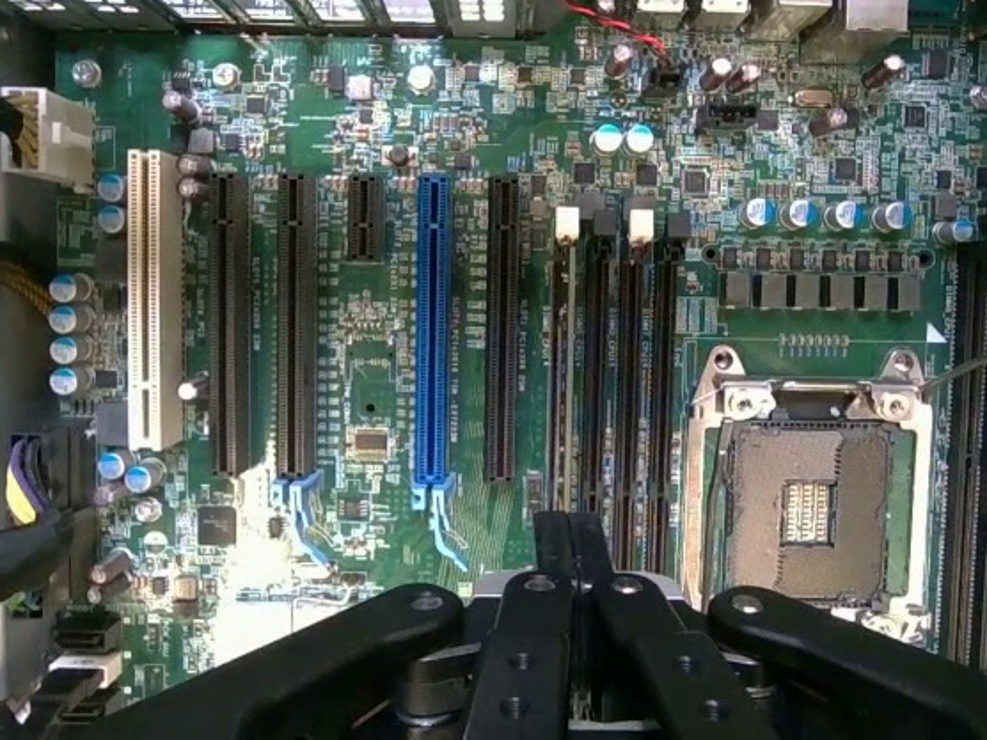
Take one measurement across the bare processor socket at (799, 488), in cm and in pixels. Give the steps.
Real span ~ 7.6 cm
Endpoints: (688, 485), (929, 493)
Span in pixels = sqrt((929 - 688)**2 + (493 - 485)**2) = 241 px
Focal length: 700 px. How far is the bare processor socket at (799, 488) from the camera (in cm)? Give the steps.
Distance from the camera = focal length * real span / span in pixels = 700 * 7.6 / 241 = 22.1 cm
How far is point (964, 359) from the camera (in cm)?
20.9
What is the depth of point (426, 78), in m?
0.208
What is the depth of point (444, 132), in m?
0.209
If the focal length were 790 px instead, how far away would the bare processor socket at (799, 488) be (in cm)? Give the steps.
Distance from the camera = focal length * real span / span in pixels = 790 * 7.6 / 241 = 24.9 cm
